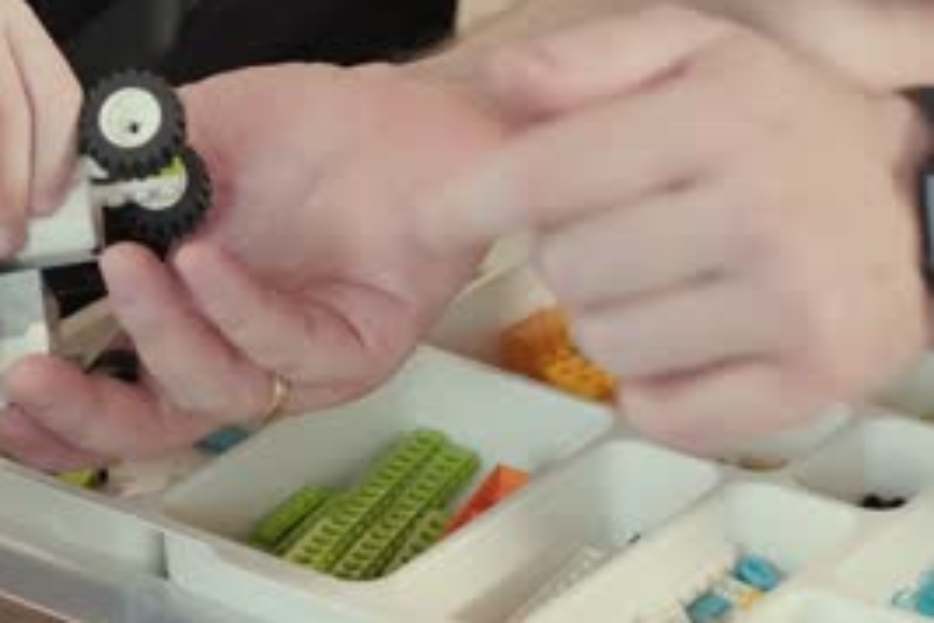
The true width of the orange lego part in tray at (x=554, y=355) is 21 mm.
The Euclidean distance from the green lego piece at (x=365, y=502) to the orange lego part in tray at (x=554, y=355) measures 107 mm.
